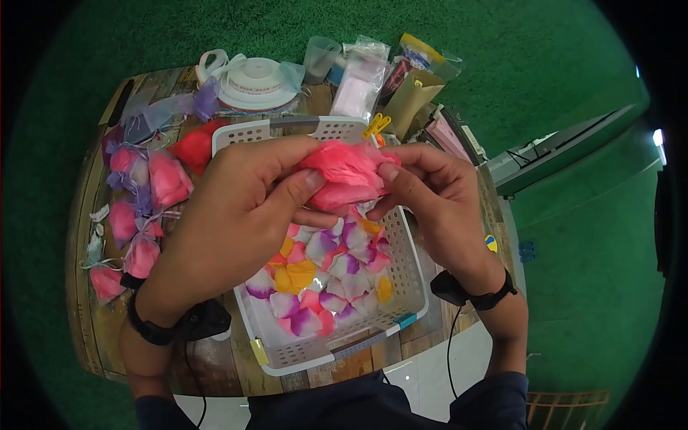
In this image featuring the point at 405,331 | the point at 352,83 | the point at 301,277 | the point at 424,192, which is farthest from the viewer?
the point at 352,83

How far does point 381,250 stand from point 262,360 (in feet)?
0.85

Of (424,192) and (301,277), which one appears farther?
(301,277)

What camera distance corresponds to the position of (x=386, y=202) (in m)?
0.20

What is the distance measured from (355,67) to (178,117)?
0.40m

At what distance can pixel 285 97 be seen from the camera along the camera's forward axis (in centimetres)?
41.8

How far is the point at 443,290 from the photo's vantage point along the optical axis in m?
0.24

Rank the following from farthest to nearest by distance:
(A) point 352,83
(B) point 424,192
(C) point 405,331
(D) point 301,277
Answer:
1. (A) point 352,83
2. (C) point 405,331
3. (D) point 301,277
4. (B) point 424,192

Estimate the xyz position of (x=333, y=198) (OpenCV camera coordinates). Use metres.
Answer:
(-0.002, -0.015, 0.152)

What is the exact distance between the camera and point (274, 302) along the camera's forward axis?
294 mm

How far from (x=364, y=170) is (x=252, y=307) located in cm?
25.4

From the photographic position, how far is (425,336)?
0.38m

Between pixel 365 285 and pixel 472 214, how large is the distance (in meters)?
0.24

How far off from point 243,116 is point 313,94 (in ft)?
0.57

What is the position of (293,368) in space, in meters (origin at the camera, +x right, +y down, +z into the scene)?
(-0.050, 0.173, 0.213)

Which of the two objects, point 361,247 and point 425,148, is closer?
point 425,148

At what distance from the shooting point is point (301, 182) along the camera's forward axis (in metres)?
0.14

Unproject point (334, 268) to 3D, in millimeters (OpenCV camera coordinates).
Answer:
(-2, 72, 330)

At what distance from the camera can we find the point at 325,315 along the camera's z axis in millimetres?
317

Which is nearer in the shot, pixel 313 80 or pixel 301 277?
pixel 301 277

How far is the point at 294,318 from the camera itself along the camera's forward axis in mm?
301

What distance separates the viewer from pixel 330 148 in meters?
0.13

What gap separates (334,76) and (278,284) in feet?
1.59
